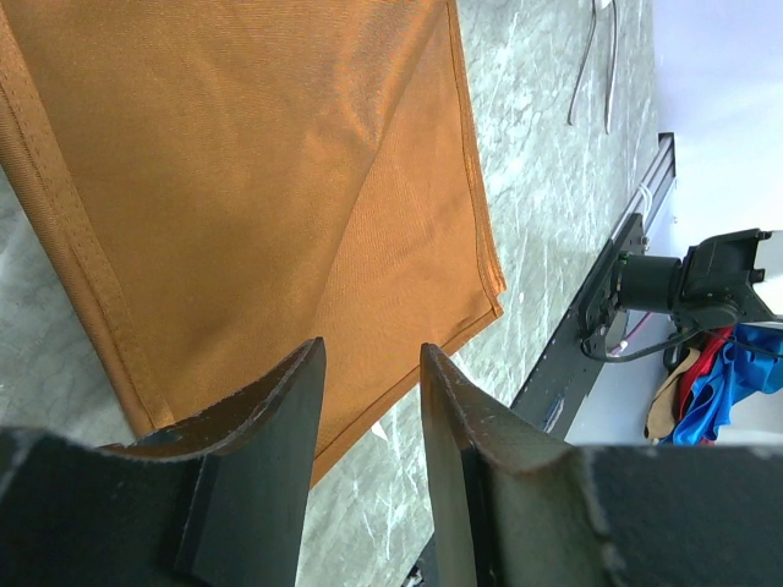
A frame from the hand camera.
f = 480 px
With respect to the fingers, the cloth near (246, 177) is located on the left.
Measured along the approach axis, the fingertips are short of the cloth near (246, 177) by 0.08m.
